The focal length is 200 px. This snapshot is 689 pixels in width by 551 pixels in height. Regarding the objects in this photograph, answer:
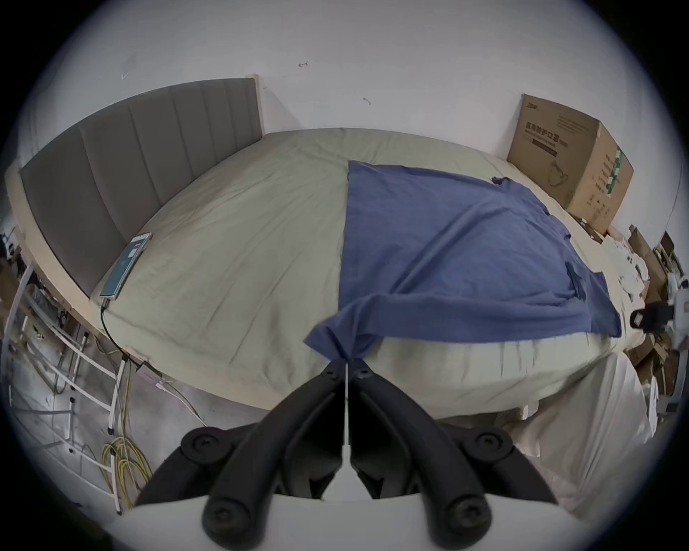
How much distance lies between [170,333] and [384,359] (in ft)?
0.77

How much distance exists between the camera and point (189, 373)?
16.3cm

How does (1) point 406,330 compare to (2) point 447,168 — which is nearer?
(1) point 406,330

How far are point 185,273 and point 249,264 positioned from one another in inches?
4.08

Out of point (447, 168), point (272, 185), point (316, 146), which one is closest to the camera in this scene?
point (272, 185)

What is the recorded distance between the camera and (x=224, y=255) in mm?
255

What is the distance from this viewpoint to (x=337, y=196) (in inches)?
14.08

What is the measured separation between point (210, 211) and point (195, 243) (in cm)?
10.3

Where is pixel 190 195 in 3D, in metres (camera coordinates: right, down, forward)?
(-0.407, -0.214, 0.412)

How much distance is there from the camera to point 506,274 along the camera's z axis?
0.771 feet

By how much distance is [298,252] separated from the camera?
259 mm

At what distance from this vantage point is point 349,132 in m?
0.81

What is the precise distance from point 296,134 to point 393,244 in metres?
0.90

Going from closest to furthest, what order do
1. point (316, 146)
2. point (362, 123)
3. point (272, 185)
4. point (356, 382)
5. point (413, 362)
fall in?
point (356, 382) → point (413, 362) → point (272, 185) → point (316, 146) → point (362, 123)

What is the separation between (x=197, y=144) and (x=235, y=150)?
9.62 inches

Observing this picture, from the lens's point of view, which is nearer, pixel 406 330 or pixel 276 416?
pixel 276 416

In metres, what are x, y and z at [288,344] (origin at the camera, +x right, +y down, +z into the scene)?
(-0.052, 0.063, 0.178)

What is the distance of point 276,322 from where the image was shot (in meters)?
0.19

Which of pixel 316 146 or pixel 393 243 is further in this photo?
pixel 316 146

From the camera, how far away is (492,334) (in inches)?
6.80

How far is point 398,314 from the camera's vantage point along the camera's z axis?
177 millimetres

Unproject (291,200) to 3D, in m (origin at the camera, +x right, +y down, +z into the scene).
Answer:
(-0.098, -0.140, 0.350)

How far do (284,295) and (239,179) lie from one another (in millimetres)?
411
